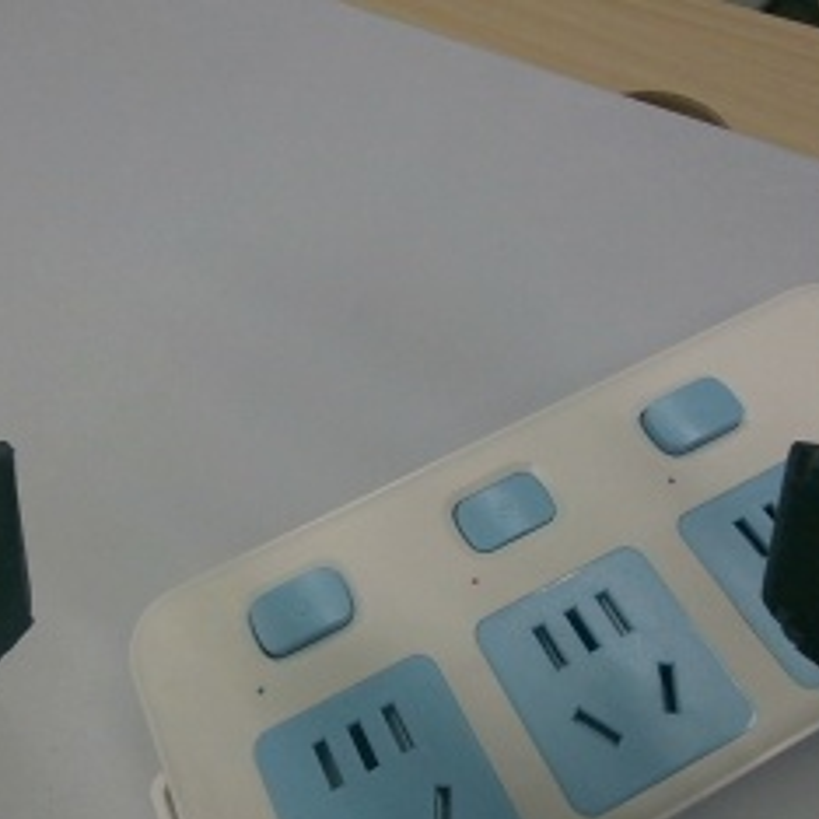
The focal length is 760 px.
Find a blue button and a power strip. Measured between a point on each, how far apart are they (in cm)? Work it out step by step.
Blue button: pixel (509, 509), depth: about 14.3 cm
Power strip: pixel (491, 659), depth: about 12.9 cm
Gap across the image: about 2.5 cm
Depth gap = 14.3 - 12.9 = 1.4 cm
Straight-line distance = sqrt(gap across the image^2 + depth gap^2) = sqrt(2.5^2 + 1.4^2) = 2.9 cm
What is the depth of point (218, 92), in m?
0.263
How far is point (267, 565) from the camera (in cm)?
14.3
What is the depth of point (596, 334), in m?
0.197
